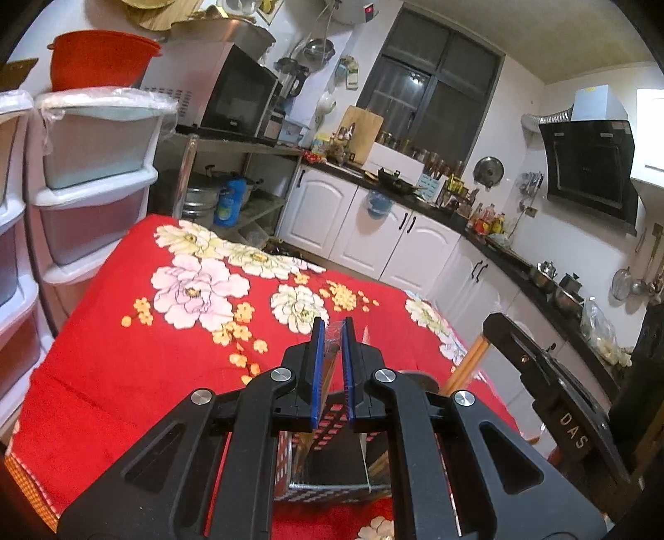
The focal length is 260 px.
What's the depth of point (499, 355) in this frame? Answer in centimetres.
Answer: 89.7
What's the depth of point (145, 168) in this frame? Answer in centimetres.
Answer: 45.8
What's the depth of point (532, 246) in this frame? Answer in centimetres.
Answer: 149.1
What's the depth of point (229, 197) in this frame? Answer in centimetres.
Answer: 91.5
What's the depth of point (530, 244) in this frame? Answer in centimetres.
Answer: 152.1
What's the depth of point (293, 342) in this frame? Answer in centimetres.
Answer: 37.4
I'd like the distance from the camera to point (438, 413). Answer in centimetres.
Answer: 6.5
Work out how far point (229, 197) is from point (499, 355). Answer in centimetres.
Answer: 130.7
